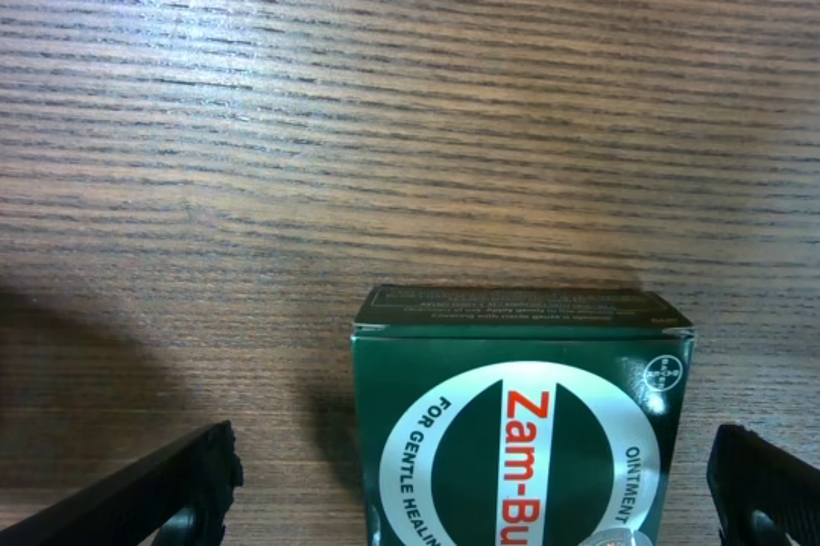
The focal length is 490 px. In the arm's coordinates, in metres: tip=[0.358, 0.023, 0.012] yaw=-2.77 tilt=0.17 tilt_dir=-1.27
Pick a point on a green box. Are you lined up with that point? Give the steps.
Green box: at (521, 381)
Spot straight below the gripper: (471, 448)
Offset right in the image ≈ 0.009 m
Offset up in the image ≈ 0.016 m
Image right, in the arm's axes = (cos(yaw), sin(yaw)) = (cos(-2.77), sin(-2.77)) = (-0.932, -0.363)
Image up, in the arm's axes = (-sin(yaw), cos(yaw)) = (0.363, -0.932)
Move = offset right · image right + offset up · image up = 0.009 · (-0.932, -0.363) + 0.016 · (0.363, -0.932) = (-0.003, -0.018) m
Target = tip + move = (0.358, 0.023) + (-0.003, -0.018) = (0.355, 0.005) m
Distance to move = √((-0.003)² + (-0.018)²) = 0.018 m
Lined up (within 0.02 m)? 0.018 < 0.02, so yes
